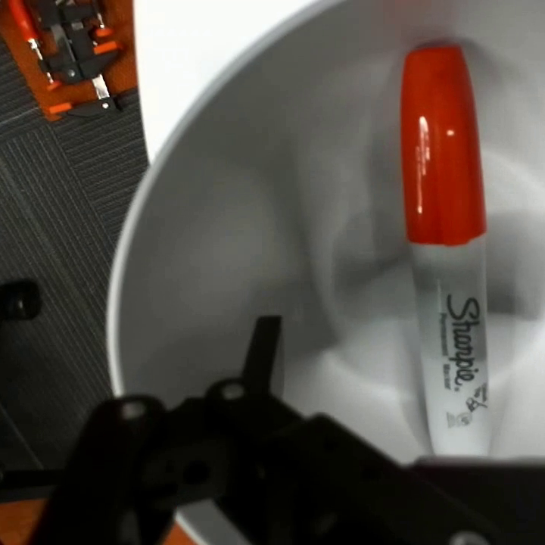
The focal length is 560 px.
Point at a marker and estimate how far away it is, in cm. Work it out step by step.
Location: (448, 227)
Opposite edges: (411, 254), (485, 249)
Size in the image = sqrt((485 - 411)^2 + (254 - 249)^2) = 74 px
Physical size ≈ 2.0 cm
Distance from the camera = focal length * physical size / size in the image = 560 * 2.0 / 74 = 15.1 cm
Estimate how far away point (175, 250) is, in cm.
13.2
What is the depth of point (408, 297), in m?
0.186
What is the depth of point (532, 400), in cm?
19.2
